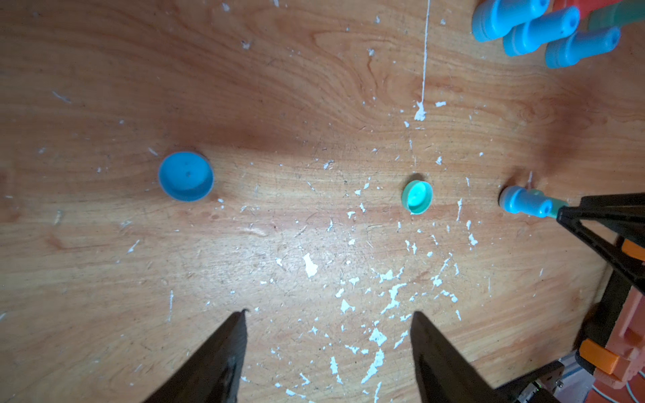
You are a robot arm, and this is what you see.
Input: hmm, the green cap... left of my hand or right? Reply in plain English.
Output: My answer: right.
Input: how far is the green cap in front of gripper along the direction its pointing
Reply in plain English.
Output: Approximately 11.0 centimeters.
